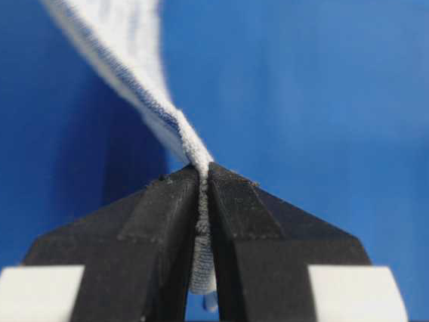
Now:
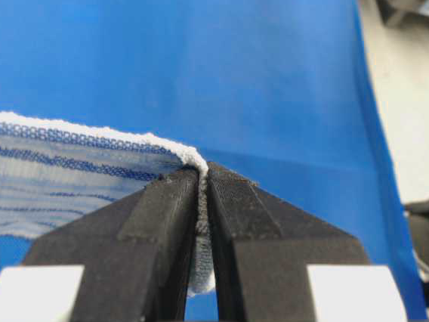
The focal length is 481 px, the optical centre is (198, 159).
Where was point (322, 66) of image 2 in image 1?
out of view
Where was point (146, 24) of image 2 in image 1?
out of view
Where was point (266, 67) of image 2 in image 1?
out of view
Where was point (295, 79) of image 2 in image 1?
out of view
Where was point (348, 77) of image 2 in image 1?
out of view
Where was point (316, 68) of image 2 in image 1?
out of view
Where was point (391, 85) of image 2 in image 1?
out of view
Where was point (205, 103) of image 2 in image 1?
out of view
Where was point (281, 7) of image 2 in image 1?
out of view
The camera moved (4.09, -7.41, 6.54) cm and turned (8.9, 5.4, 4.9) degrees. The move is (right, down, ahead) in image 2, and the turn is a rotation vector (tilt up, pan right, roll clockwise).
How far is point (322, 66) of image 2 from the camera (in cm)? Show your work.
Same point in image 1: out of view, so can't triangulate
Estimated depth ≈ 42.1 cm
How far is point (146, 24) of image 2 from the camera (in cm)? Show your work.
Same point in image 1: out of view, so can't triangulate
Estimated depth ≈ 36.6 cm
